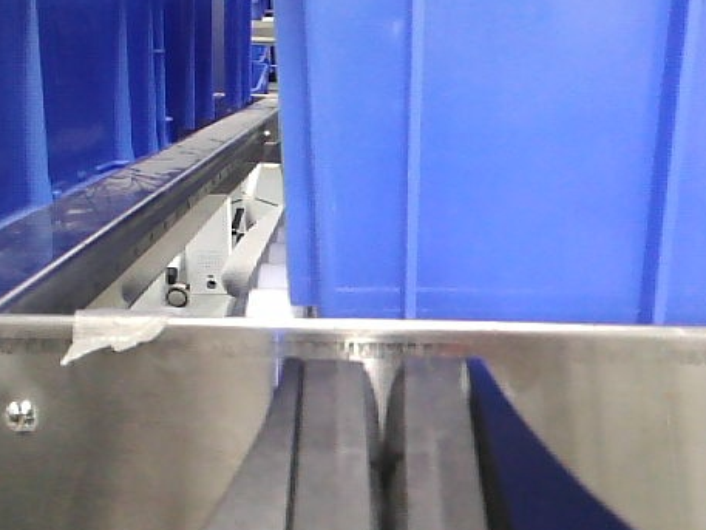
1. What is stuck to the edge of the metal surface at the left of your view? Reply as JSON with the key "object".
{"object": "piece of torn tape"}
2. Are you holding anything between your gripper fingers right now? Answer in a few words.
No, nothing visible
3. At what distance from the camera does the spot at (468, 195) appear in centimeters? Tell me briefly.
It's roughly 23.3 centimetres from the lens.
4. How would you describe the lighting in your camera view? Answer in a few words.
Bright and well lit
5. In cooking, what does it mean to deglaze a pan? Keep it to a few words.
Loosening browned bits with liquid
